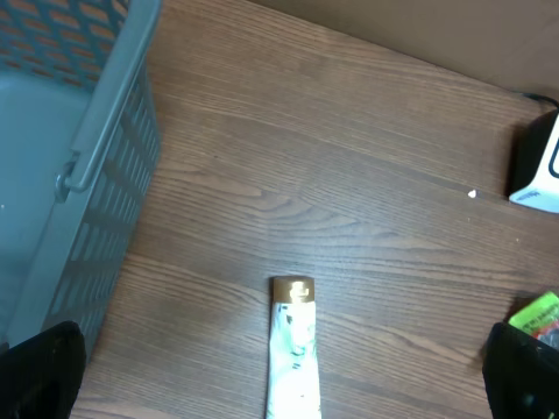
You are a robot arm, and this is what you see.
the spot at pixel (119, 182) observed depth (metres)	0.315
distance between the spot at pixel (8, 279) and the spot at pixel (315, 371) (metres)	0.366
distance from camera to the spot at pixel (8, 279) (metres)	0.427
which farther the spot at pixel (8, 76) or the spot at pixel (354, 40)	spot at pixel (354, 40)
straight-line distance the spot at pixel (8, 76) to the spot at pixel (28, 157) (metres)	0.106
